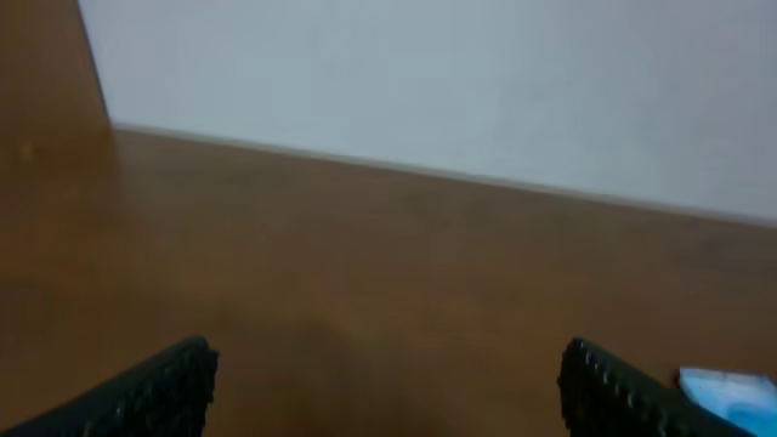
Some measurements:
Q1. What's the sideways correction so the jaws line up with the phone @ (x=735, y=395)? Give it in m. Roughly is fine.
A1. Right 0.26 m

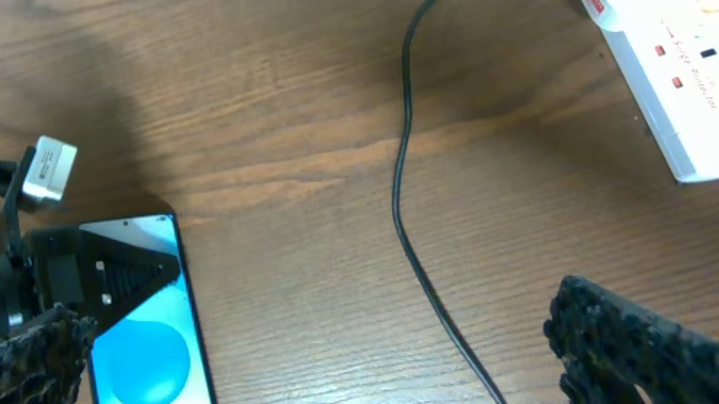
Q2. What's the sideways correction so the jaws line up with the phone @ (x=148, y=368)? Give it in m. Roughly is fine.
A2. Left 0.10 m

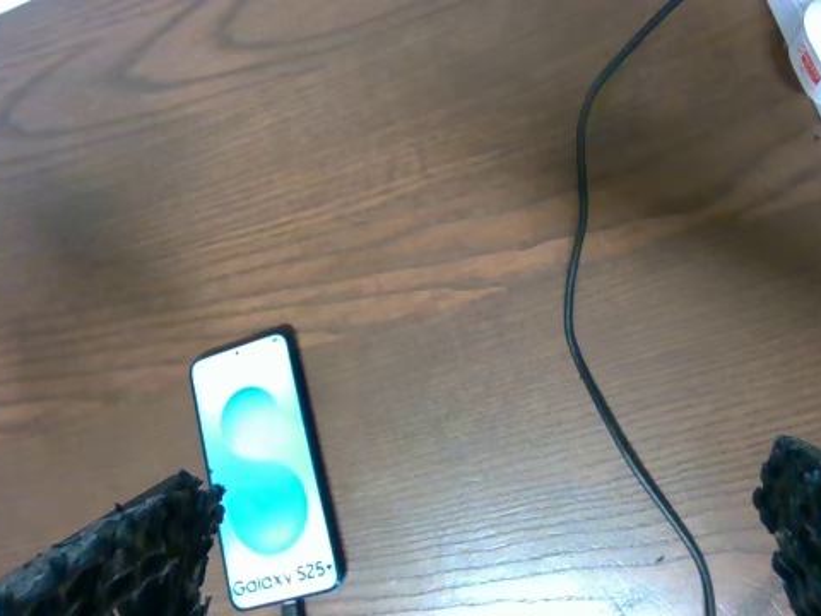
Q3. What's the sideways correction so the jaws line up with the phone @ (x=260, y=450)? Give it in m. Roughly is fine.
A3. Left 0.13 m

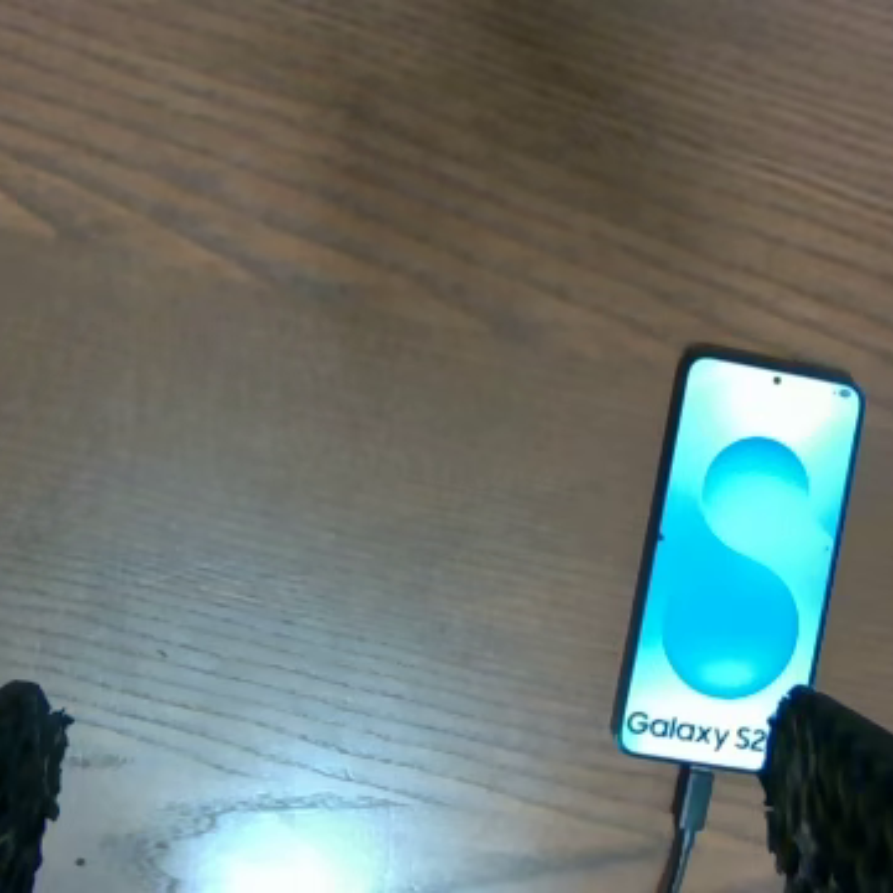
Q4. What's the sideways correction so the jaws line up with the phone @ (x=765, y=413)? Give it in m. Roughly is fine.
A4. Right 0.13 m

